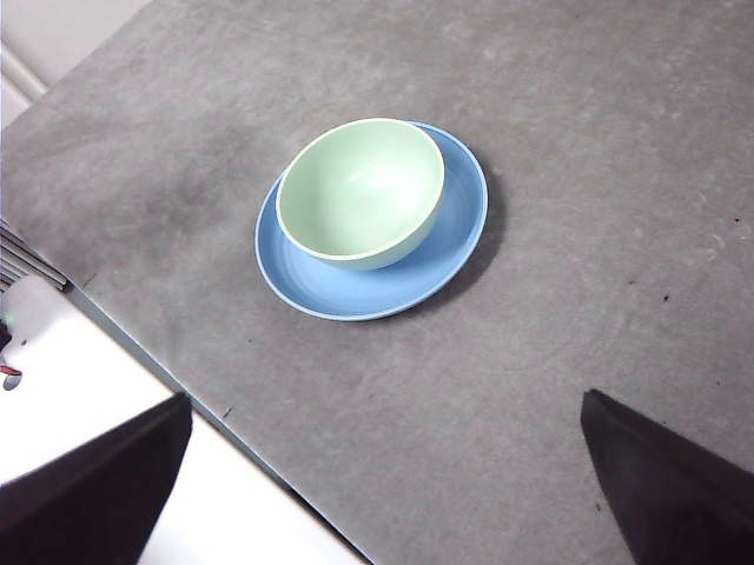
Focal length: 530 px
1. to reach the green bowl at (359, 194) do the jaws go right? Write 1 for yes and 0 for no.
0
2. How far does the blue plate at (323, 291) sit to either side of the jaws?
Left: 52 millimetres
3. Along the approach vector, what's the offset from the TCP to the blue plate?
298 millimetres
4. how far ahead along the gripper direction is the green bowl
354 millimetres
